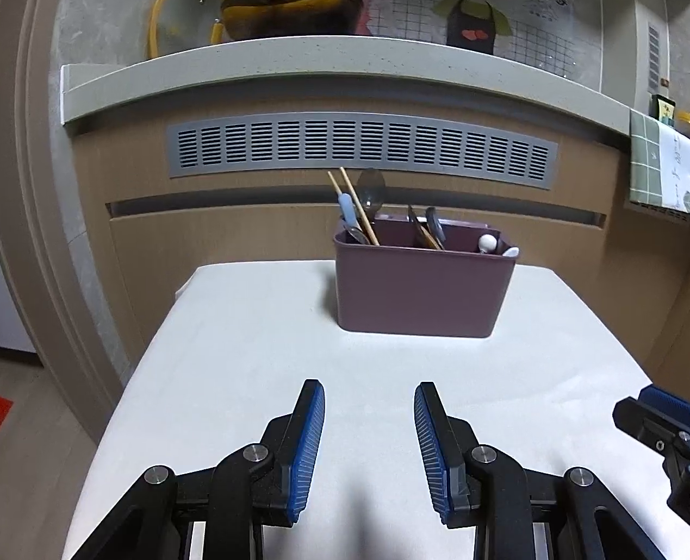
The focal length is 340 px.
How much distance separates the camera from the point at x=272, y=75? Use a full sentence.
The range from the camera to the point at x=272, y=75 is 365 mm.

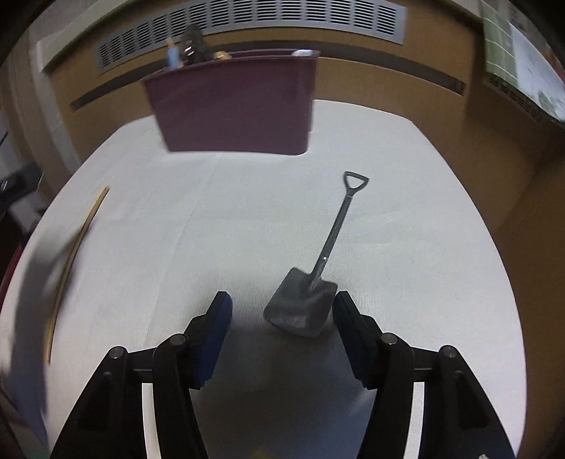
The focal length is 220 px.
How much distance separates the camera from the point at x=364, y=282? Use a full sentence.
The range from the camera to the point at x=364, y=282 is 129 mm.

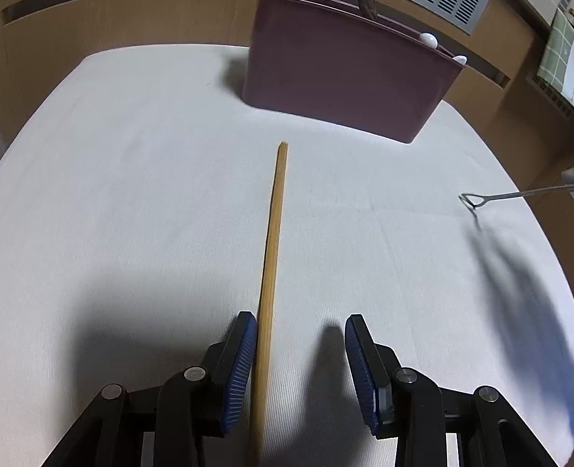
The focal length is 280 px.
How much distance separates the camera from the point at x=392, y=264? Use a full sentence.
The range from the camera to the point at x=392, y=264 is 163 mm.

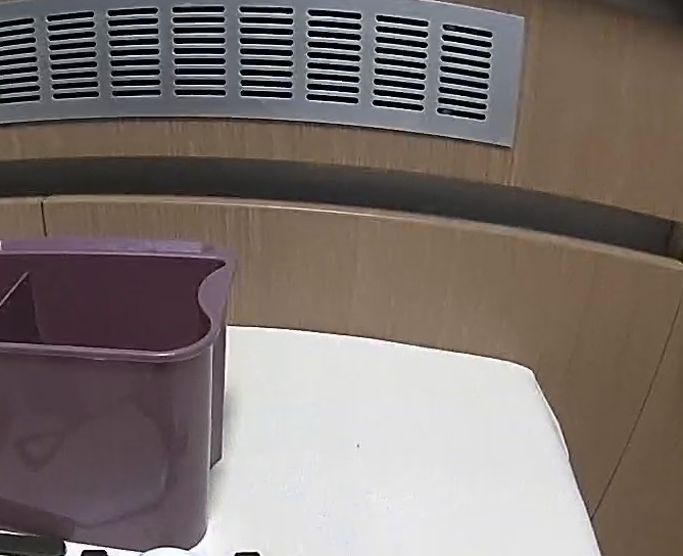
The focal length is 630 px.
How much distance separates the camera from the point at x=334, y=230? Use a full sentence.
The range from the camera to the point at x=334, y=230 is 387 mm.

